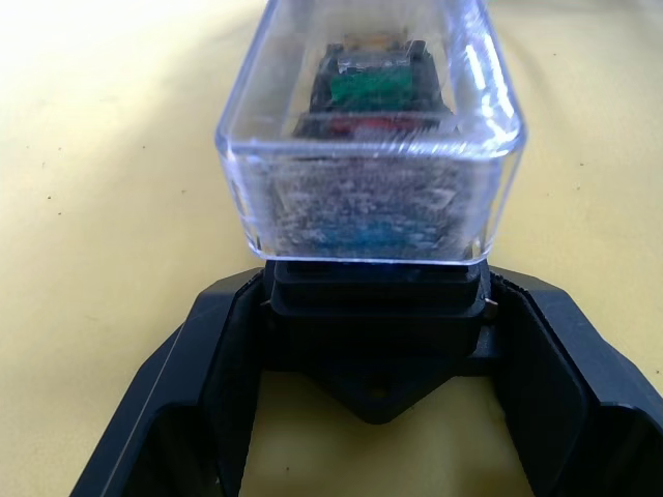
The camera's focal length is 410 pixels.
camera-to-box at pixel <365, 197> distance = 64 millimeters
viewer distance to pixel <110, 330> = 103 millimeters
measured depth of pixel <444, 429> = 84 millimeters
distance from camera to pixel <659, 362> = 87 millimeters
farther one between pixel <630, 290> and pixel <524, 470> = Pixel <630, 290>
sensor-to-pixel <515, 441> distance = 81 millimeters
camera-to-pixel <338, 317> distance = 71 millimeters
Distance (pixel <515, 441>, the box at pixel <365, 197>) = 59 millimeters
